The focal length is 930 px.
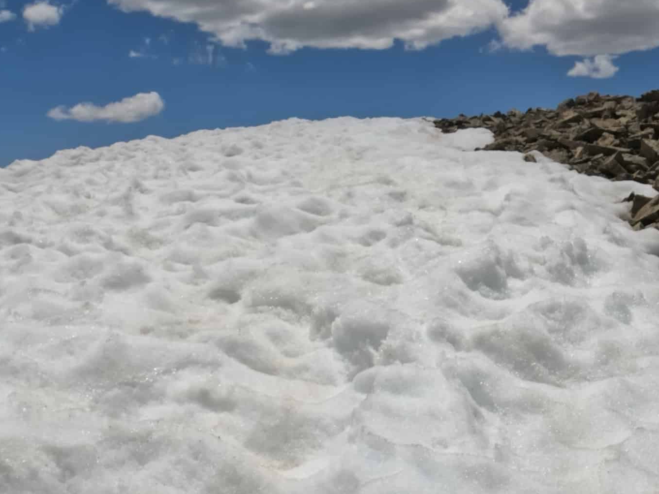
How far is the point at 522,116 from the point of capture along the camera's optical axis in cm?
1215

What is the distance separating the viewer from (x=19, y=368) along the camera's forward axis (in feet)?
14.2

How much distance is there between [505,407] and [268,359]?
120cm

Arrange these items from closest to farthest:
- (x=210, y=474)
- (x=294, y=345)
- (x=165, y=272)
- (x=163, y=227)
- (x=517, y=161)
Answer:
(x=210, y=474), (x=294, y=345), (x=165, y=272), (x=163, y=227), (x=517, y=161)

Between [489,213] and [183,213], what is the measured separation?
220 cm

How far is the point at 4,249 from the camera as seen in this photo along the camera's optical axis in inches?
251

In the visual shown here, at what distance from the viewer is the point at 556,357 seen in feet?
14.2

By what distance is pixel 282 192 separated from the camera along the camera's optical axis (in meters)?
7.42

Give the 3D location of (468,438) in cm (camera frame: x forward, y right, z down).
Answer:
(364, 54, 73)

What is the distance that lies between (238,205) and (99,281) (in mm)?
1613

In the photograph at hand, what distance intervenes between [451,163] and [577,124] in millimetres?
2496

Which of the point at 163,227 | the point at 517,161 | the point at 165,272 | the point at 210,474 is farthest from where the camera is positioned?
the point at 517,161

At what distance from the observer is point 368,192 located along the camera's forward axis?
7.41 metres

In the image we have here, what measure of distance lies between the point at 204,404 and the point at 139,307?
48.8 inches

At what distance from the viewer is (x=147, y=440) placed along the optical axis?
3751 mm

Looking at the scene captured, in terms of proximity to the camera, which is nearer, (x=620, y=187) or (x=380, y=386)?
(x=380, y=386)

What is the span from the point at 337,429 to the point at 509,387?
762 mm

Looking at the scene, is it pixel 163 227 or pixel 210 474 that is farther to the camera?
pixel 163 227

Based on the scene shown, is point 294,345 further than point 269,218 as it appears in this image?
No

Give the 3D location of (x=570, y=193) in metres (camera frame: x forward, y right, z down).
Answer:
(7.16, 1.90, -0.41)

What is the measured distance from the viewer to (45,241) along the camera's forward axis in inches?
257

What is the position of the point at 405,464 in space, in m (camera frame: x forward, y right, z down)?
(3.41, 0.28, 0.77)

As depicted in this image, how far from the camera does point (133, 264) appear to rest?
225 inches
